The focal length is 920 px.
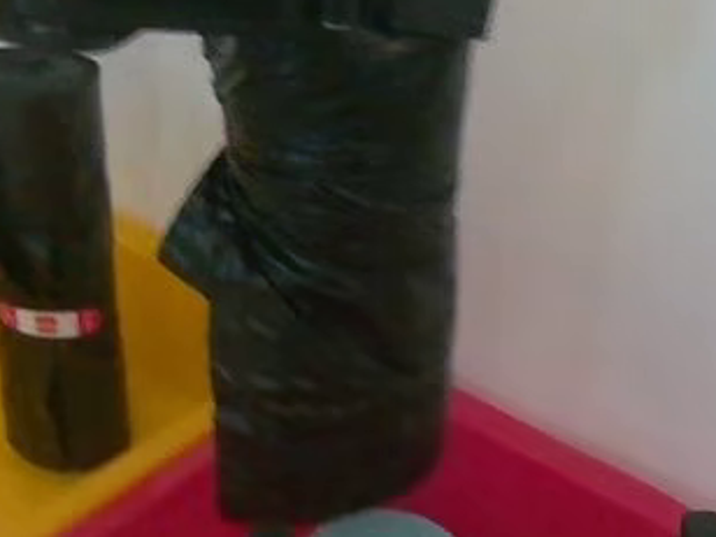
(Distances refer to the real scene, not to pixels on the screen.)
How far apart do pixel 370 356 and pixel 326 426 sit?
2.0cm

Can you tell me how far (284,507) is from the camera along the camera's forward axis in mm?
209

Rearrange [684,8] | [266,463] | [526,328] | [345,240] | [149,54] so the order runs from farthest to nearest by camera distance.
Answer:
[149,54], [526,328], [684,8], [266,463], [345,240]

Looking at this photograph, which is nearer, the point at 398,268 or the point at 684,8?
the point at 398,268

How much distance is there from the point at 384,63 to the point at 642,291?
0.539ft

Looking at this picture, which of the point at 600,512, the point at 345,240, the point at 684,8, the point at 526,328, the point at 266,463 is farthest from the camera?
the point at 526,328

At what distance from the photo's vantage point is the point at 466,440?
1.049ft

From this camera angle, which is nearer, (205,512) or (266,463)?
(266,463)

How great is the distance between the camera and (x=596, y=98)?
0.280 metres

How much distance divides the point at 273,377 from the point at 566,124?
0.474 feet

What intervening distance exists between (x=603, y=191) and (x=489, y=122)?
46 mm

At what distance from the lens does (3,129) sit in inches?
11.84

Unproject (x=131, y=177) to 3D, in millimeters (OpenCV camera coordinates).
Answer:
(-102, -41, 434)

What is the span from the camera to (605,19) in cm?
26.9

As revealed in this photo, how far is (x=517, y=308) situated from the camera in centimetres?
32.7

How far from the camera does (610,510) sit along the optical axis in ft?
0.953

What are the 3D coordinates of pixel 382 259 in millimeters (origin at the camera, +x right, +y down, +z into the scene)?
(5, -2, 181)

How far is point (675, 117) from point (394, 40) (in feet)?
0.453

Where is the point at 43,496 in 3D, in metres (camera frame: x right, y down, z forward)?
(-0.125, 0.091, 0.371)

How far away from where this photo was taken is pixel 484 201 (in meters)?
0.321

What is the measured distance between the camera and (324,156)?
16.9cm

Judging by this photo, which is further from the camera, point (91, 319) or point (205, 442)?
point (91, 319)

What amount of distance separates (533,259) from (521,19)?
3.14 inches
